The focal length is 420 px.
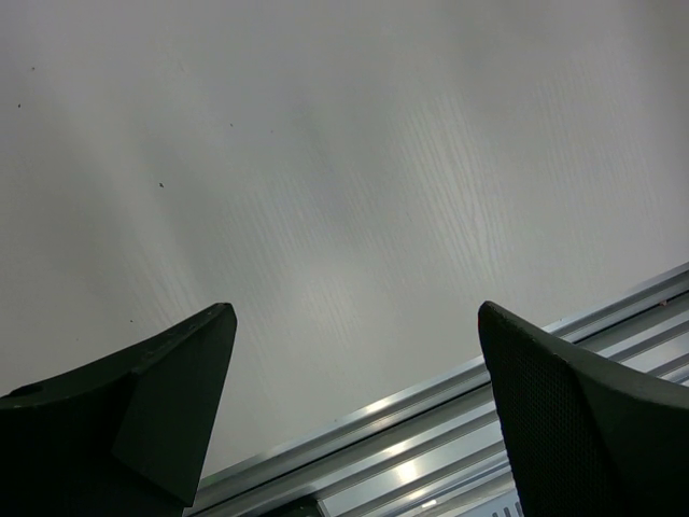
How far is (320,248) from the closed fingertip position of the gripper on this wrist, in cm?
14.9

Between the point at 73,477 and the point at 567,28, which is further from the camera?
the point at 567,28

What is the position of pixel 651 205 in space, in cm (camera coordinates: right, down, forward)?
(23.6, -4.2, 32.6)

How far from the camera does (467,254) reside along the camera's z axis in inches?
12.24

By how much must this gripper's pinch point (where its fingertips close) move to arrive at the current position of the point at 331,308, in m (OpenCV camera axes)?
(-0.015, 0.016, 0.154)

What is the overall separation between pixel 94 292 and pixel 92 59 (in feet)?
0.478

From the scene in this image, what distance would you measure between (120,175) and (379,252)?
0.178 metres

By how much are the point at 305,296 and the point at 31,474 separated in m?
0.236

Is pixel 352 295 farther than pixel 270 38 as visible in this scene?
Yes

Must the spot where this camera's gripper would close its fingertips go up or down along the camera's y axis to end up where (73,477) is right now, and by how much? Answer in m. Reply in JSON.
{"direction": "down", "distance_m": 0.018}

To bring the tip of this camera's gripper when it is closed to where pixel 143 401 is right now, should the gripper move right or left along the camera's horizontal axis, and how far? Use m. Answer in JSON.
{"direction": "left", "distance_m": 0.047}

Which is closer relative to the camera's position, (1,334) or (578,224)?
(1,334)

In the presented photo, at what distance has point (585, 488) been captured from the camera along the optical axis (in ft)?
0.249

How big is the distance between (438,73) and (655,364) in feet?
0.998

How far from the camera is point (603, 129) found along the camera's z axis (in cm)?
30.8

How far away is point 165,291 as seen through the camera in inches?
11.18

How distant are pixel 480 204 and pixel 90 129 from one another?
263 millimetres

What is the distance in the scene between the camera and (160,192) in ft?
0.890

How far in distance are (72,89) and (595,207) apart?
0.368m

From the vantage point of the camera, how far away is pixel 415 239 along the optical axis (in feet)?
0.993

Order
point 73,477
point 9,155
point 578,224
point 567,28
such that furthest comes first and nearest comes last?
point 578,224 → point 567,28 → point 9,155 → point 73,477

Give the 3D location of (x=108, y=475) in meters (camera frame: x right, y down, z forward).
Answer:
(-0.047, 0.042, 0.080)

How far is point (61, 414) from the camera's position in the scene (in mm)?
68

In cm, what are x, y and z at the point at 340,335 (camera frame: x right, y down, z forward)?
(-0.7, 5.6, 30.9)

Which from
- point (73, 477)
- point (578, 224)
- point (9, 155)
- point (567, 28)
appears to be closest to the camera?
point (73, 477)

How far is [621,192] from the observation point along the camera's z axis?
320 millimetres

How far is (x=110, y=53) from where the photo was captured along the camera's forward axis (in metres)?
0.252
